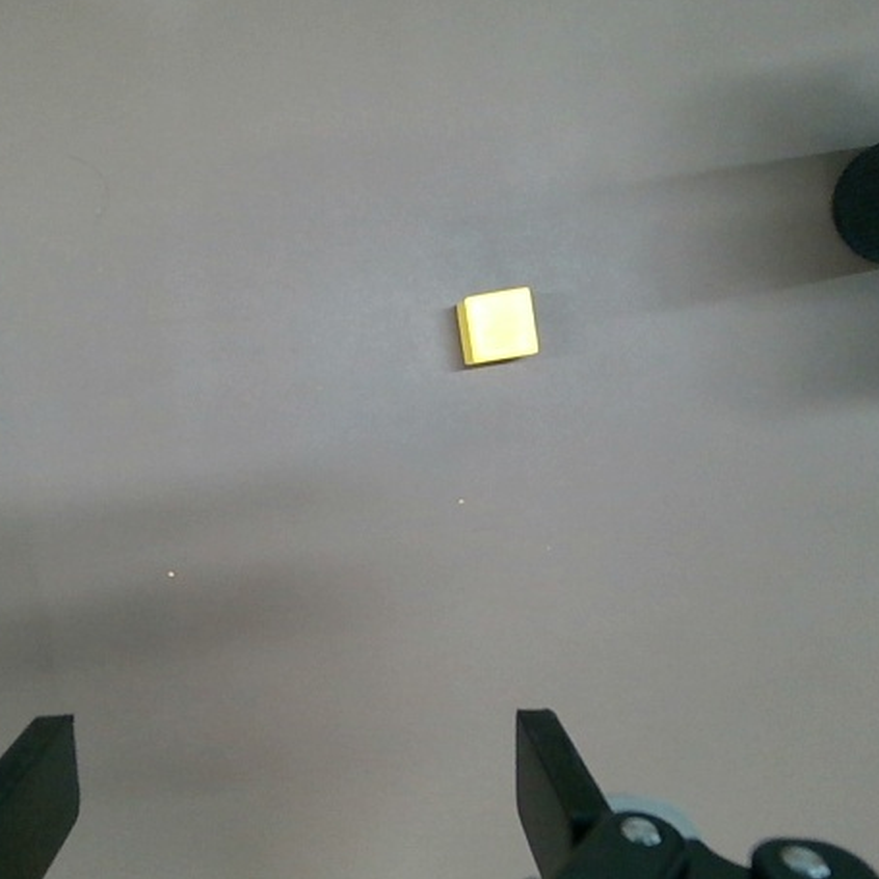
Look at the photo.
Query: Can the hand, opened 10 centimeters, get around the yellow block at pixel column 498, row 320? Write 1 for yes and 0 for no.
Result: 1
